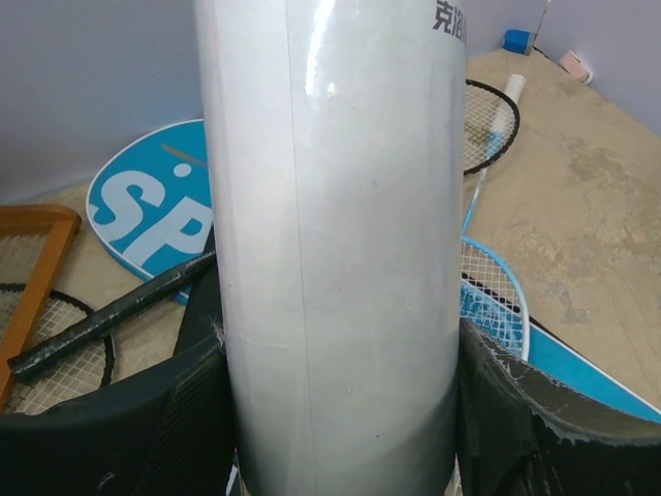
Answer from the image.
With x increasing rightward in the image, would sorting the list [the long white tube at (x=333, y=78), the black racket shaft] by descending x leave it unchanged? Yes
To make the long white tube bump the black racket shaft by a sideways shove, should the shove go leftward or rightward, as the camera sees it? Leftward
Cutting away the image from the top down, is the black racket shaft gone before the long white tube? No
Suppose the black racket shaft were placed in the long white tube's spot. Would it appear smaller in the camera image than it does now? No
